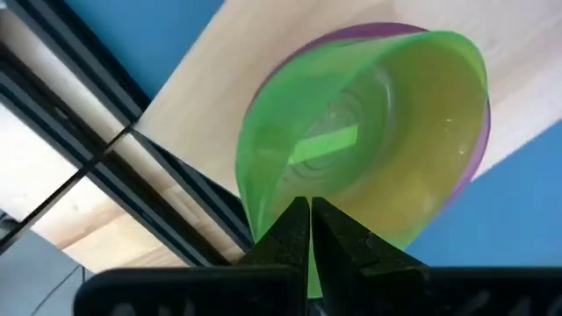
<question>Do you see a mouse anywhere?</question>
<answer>no</answer>
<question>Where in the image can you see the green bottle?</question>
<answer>no green bottle in this image</answer>
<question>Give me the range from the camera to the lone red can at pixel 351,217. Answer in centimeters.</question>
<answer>not in the image</answer>
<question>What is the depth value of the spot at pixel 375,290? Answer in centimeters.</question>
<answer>5.0</answer>
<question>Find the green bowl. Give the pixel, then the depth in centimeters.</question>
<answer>369,150, 17.3 centimetres</answer>
